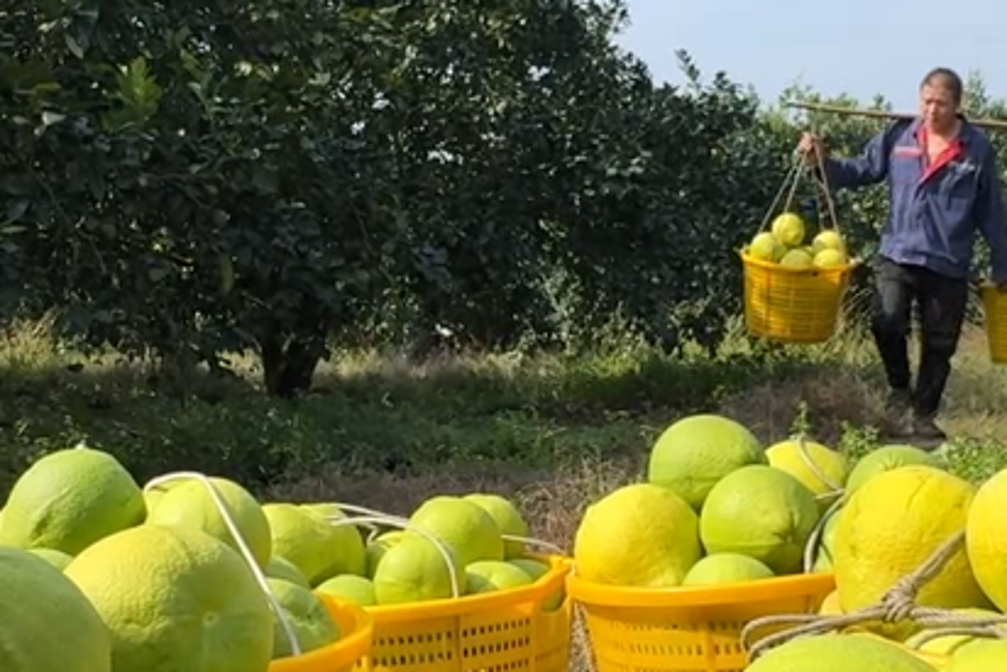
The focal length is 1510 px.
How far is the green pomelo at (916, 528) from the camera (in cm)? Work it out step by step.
Edges: (836, 596), (985, 597)
True size ~ 20.5 cm
Apparent size = sqrt((985 - 836)**2 + (597 - 596)**2) = 149 px
Depth = focal length * true size / apparent size = 1510 * 20.5 / 149 = 207.8 cm
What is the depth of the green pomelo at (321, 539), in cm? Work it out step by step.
Edges: (271, 545), (365, 545)
True size ~ 18.2 cm
Apparent size = 365 - 271 = 94 px
Depth = focal length * true size / apparent size = 1510 * 18.2 / 94 = 292.4 cm
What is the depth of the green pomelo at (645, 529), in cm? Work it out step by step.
Edges: (572, 549), (703, 549)
True size ~ 23.7 cm
Apparent size = 703 - 572 = 131 px
Depth = focal length * true size / apparent size = 1510 * 23.7 / 131 = 273.2 cm
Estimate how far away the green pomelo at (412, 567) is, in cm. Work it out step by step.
Edges: (372, 576), (461, 575)
True size ~ 16.8 cm
Apparent size = sqrt((461 - 372)**2 + (576 - 575)**2) = 89 px
Depth = focal length * true size / apparent size = 1510 * 16.8 / 89 = 285.0 cm
